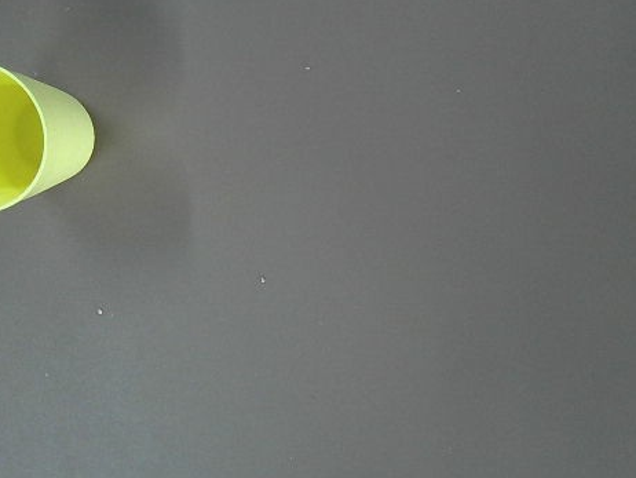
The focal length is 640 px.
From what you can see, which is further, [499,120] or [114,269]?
[114,269]

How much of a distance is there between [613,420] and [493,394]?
0.076 meters

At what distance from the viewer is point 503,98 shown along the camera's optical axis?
36.9cm

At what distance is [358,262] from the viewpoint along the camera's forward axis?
0.392m

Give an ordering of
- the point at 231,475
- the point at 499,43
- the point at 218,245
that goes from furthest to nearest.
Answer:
the point at 231,475 → the point at 218,245 → the point at 499,43

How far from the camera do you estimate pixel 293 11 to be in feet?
1.210

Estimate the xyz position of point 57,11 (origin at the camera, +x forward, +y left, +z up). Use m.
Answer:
(0.378, 0.155, 0.135)

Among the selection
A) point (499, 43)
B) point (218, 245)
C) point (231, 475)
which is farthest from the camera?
point (231, 475)

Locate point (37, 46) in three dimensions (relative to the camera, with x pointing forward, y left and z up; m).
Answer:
(0.382, 0.168, 0.116)

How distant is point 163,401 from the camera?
418 millimetres

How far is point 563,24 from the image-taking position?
1.180ft

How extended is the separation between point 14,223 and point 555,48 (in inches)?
13.53

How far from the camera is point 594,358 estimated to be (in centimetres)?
39.3

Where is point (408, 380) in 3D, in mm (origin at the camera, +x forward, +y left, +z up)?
(404, -56, -89)

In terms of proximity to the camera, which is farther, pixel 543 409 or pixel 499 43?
pixel 543 409

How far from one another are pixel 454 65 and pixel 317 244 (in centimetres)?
13.3

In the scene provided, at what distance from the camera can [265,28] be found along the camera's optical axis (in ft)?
1.218

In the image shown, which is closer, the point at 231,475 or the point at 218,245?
the point at 218,245

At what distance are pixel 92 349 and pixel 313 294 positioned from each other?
0.147 meters

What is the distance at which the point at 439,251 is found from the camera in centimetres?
38.8

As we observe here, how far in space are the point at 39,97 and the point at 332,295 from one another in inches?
7.81

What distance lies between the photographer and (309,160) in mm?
383
